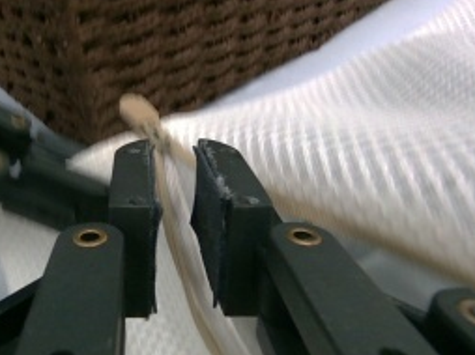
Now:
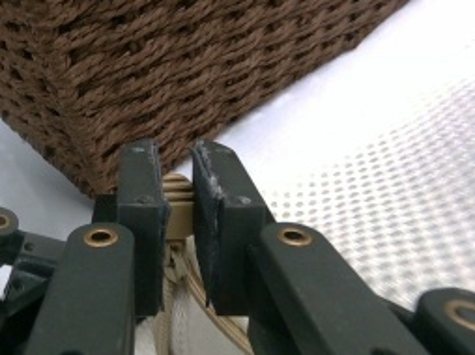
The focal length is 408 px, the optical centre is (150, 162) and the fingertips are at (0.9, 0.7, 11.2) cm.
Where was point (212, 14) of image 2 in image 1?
out of view
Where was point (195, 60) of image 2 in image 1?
[180, 37]
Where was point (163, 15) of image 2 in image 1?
out of view
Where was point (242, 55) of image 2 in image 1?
[219, 38]
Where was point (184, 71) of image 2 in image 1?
[170, 46]
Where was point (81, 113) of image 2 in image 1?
[84, 65]
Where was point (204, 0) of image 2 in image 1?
out of view
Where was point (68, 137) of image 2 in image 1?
[69, 95]
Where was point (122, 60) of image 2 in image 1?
[120, 27]
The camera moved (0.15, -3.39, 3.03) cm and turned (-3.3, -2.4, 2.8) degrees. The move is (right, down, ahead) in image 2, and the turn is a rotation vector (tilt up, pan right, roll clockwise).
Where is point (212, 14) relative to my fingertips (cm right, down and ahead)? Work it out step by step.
In image 1: out of view, so can't triangulate
Estimated depth ≈ 17.0 cm
Right of the camera = (x - centre x) × depth / focal length = (212 - 150) × 17.0 / 408 = 2.6 cm
Down from the camera = (y - centre y) × depth / focal length = (14 - 162) × 17.0 / 408 = -6.2 cm
From the fingertips = (right, down, depth) - fingertips = (2.6, -6.2, 17.0) - (0.9, 0.7, 11.2) = (1.7, -6.9, 5.8) cm
Is that point where the fingertips would close? no
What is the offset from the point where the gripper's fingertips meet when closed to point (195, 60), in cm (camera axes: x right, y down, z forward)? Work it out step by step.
In image 1: (180, 37)
Lens distortion: small
Without the rotation = (180, 37) rotated by (3.3, 2.4, -2.8) degrees = (191, 9)
Disparity in y = 9 - 60 = -51 px
Pixels from centre = 9 - 162 = -153 px
Depth = (focal length × move down - pixels from centre × move ahead) / disparity = (408 × (-3.39) - (-153) × 3.03) / (-51) = (-1383.12 - (-463.59)) / (-51) = -919.53 / (-51) = 18.0 cm
Right of the camera = (x - centre x) × depth / focal length = (195 - 150) × 18.0 / 408 = 2.0 cm
Down from the camera = (y - centre y) × depth / focal length = (60 - 162) × 18.0 / 408 = -4.5 cm
From the fingertips = (right, down, depth) - fingertips = (2.0, -4.5, 18.0) - (0.9, 0.7, 11.2) = (1.1, -5.2, 6.8) cm
Is that point where the fingertips would close? no
